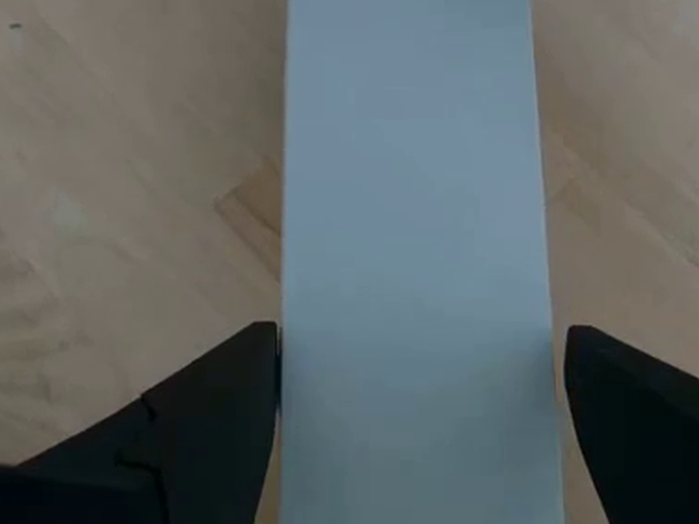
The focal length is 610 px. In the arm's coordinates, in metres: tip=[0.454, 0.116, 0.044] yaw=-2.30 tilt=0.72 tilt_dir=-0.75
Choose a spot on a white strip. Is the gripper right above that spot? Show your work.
White strip: pixel (422, 476)
Where the gripper would land: (416, 350)
Gap right in the picture ≈ 0.000 m
Gap up in the picture ≈ -0.021 m
Picture right, in the arm's axes = (cos(yaw), sin(yaw)) = (cos(-2.30), sin(-2.30)) = (-0.666, -0.746)
Picture up, in the arm's axes = (-sin(yaw), cos(yaw)) = (0.746, -0.666)
Move = gap right × picture right + gap up × picture up = 0.000 × (-0.666, -0.746) + (-0.021) × (0.746, -0.666) = (-0.016, 0.014) m
Target = tip + move = (0.454, 0.116) + (-0.016, 0.014) = (0.438, 0.130) m
Length of the move = √((-0.016)² + 0.014²) = 0.021 m
Lined up (within 0.02 m)? 0.021 ≥ 0.02, so no
